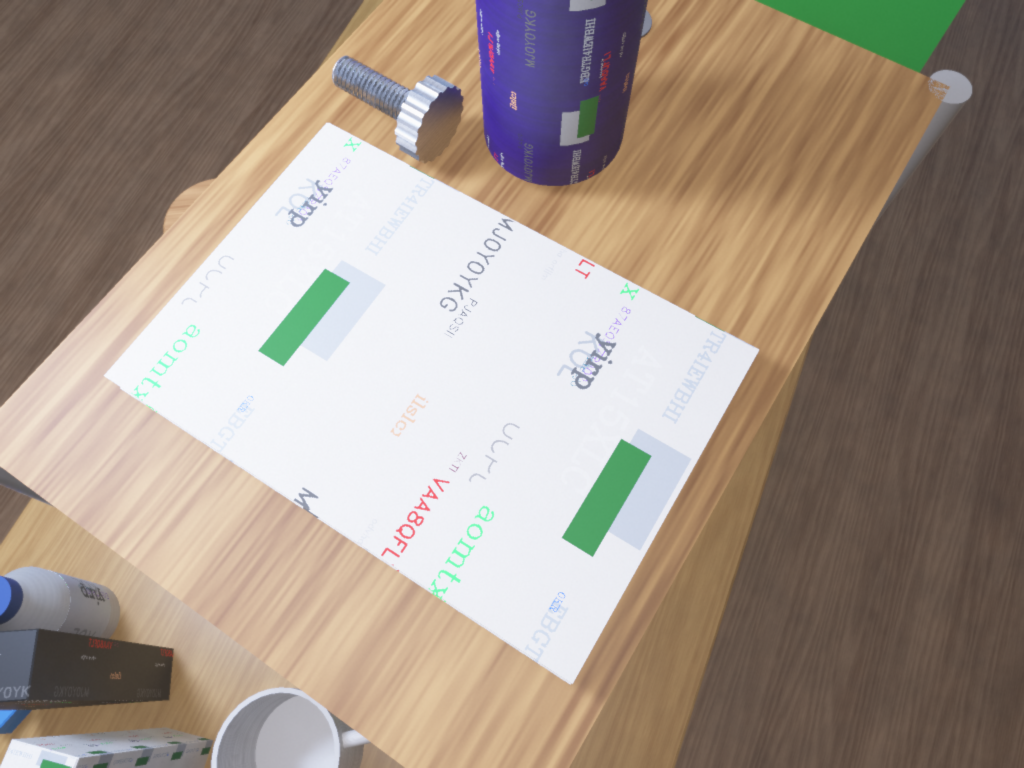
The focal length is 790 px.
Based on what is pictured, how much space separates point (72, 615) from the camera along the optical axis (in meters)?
0.54

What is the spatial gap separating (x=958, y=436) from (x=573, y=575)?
120.8 cm

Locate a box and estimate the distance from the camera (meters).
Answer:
[79,670], 0.465 meters

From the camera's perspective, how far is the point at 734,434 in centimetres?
33.1

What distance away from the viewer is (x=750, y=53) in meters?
0.41

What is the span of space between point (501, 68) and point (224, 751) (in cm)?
44.7

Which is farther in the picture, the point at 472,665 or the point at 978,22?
the point at 978,22

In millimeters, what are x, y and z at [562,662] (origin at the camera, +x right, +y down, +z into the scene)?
(18, 101, 284)

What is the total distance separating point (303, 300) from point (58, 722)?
442 millimetres

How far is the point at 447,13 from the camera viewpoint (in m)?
0.42

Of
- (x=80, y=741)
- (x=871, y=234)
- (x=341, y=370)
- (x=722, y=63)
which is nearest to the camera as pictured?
(x=341, y=370)

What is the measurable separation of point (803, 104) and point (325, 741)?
51.6 cm

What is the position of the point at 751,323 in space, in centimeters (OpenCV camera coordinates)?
(10.7, -2.7, 35.1)

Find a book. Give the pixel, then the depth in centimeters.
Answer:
(443, 390), 32.4 centimeters

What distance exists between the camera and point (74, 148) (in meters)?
1.51

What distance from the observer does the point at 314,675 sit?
0.977ft

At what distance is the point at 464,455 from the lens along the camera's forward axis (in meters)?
0.31

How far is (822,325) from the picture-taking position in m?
1.35

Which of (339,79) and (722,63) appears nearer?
(339,79)
